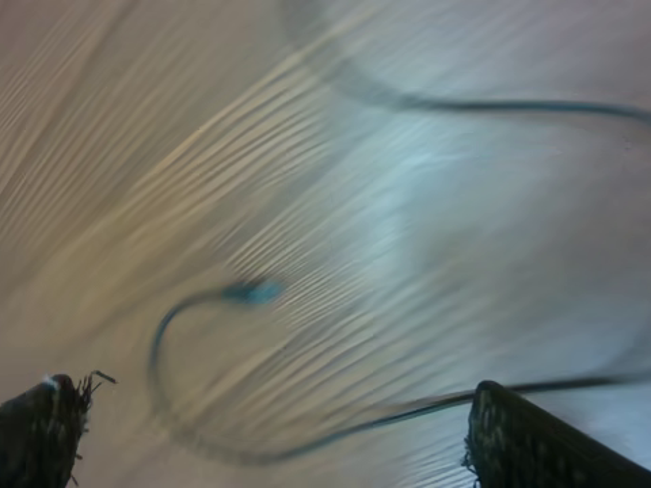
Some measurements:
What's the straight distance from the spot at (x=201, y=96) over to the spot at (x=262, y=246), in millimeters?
116 millimeters
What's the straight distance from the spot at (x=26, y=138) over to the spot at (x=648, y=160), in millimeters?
455 millimeters
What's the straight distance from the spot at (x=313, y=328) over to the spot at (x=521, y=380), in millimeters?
129 millimeters
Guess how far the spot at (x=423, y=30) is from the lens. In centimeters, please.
25.8 centimeters
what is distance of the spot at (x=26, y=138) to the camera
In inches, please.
14.6 inches
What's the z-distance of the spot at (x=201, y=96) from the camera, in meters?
0.309 meters
